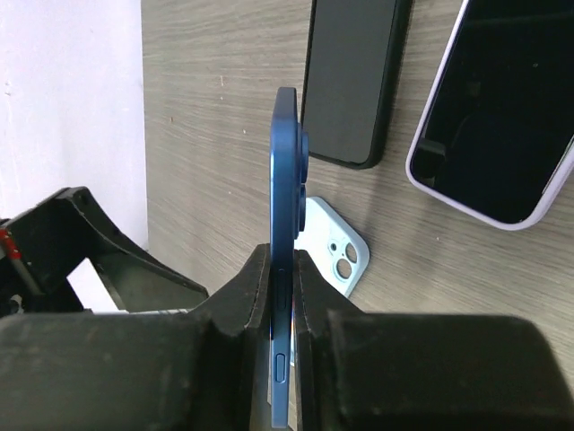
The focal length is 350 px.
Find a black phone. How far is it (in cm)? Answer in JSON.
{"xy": [354, 81], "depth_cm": 23.0}
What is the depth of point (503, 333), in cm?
3.3
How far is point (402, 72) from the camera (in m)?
0.21
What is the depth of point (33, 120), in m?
0.53
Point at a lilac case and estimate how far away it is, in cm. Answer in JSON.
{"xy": [498, 117], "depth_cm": 16.7}
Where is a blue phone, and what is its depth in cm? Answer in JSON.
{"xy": [285, 206], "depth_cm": 10.6}
